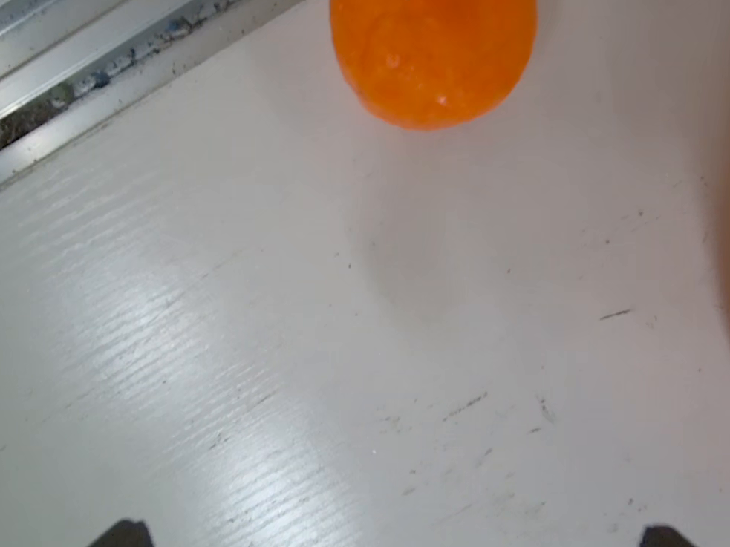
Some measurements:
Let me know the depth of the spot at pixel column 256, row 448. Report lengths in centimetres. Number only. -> 19.8
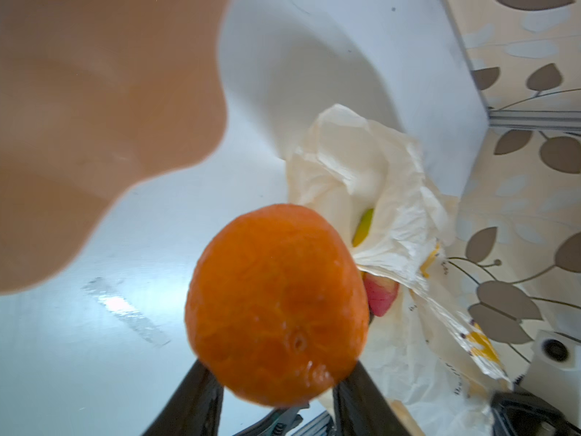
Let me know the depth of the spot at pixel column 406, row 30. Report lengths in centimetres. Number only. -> 31.7
